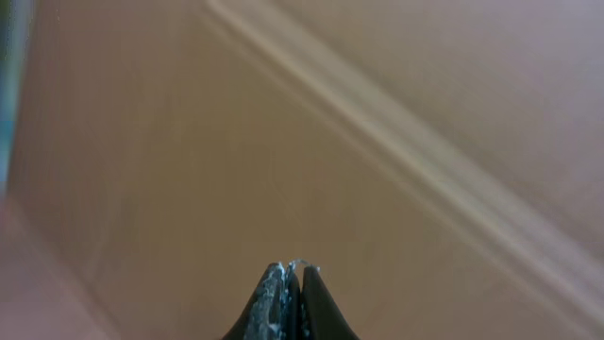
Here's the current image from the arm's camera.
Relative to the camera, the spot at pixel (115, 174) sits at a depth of 33.4 cm.
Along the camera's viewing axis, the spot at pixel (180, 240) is 31.0 cm out.
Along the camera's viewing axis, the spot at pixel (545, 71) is 17.8 cm out.
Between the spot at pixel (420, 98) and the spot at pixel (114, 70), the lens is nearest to the spot at pixel (420, 98).
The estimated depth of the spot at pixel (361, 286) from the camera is 23.7 cm.
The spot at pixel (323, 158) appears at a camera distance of 22.8 cm.
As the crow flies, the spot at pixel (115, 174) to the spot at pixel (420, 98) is 31.6 cm.
